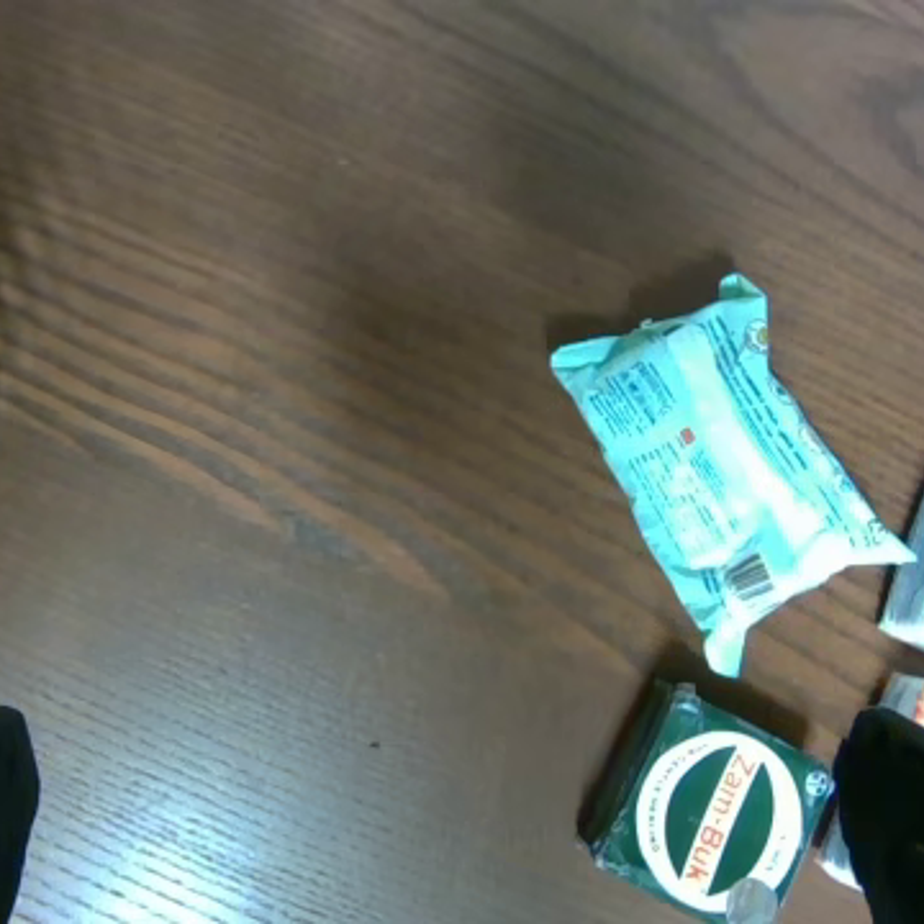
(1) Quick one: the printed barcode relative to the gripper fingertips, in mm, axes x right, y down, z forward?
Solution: (104, 3, 178)
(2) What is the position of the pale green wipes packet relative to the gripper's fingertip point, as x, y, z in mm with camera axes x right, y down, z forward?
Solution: (108, -15, 177)
